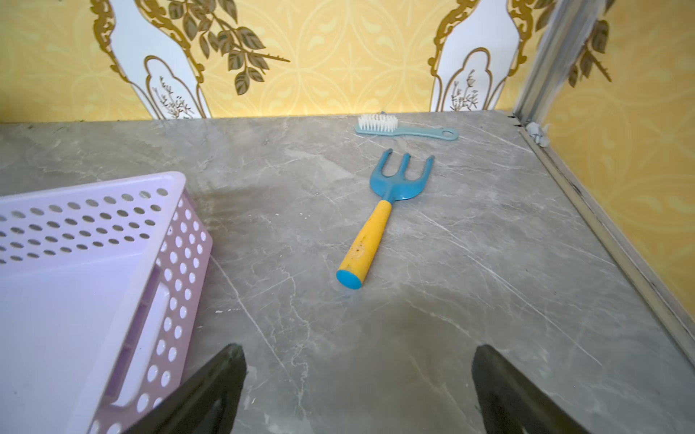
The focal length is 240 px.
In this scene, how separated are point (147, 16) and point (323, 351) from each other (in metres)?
0.53

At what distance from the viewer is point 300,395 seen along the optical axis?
0.18m

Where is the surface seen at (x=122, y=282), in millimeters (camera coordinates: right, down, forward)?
(-229, 60, 241)

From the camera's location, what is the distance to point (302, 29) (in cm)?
39.2

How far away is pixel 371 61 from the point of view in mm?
422

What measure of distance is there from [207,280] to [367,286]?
0.518ft

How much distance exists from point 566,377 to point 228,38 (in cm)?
57.8

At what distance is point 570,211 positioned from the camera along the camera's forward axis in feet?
0.96

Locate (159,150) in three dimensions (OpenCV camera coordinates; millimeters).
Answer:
(-316, -103, 396)

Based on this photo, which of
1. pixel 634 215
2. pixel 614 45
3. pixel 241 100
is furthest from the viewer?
pixel 241 100

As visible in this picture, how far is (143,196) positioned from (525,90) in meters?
0.59

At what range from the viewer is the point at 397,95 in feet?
1.51

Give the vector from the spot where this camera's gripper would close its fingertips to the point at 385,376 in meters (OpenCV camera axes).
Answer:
(0.024, 0.063, 0.092)

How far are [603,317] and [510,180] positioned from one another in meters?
0.17

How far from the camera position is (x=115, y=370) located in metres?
0.13

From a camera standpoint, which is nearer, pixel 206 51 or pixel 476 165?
pixel 476 165

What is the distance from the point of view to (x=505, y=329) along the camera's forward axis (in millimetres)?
207

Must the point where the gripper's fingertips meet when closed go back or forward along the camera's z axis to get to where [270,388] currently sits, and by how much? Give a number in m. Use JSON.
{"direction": "forward", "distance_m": 0.088}

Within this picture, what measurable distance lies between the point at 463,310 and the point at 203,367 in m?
0.20

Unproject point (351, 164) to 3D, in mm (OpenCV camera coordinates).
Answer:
(-3, -74, 361)

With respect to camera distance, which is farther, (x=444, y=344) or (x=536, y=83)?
(x=536, y=83)

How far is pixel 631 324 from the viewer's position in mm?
209

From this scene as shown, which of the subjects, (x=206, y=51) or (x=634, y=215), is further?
(x=206, y=51)

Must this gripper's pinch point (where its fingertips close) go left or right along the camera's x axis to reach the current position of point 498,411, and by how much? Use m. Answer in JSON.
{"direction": "right", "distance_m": 0.047}

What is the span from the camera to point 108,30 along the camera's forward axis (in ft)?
1.30

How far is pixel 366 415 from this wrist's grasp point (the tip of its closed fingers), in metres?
0.11

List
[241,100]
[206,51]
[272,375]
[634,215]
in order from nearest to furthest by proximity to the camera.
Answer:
[272,375]
[634,215]
[206,51]
[241,100]
